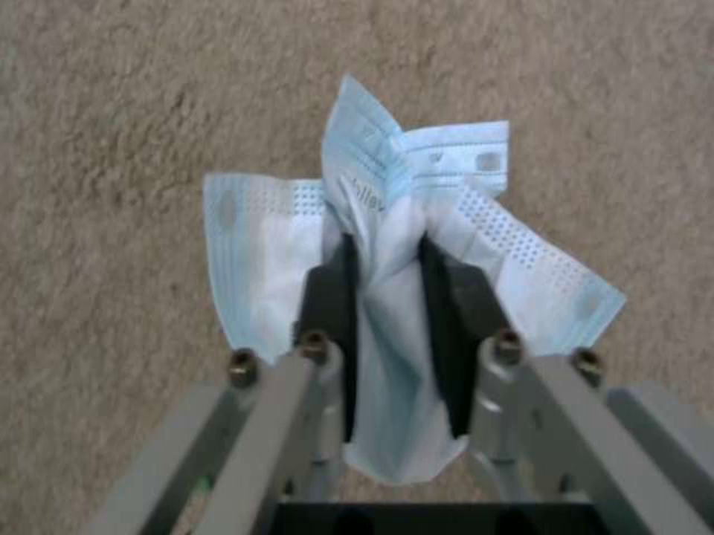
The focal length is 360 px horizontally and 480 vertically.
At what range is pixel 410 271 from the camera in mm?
123

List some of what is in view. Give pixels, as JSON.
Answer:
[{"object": "blue face mask", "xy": [387, 215]}]
